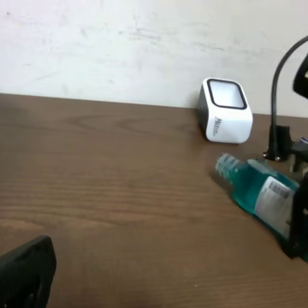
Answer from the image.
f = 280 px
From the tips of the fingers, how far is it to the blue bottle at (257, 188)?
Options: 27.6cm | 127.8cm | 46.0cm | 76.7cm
27.6cm

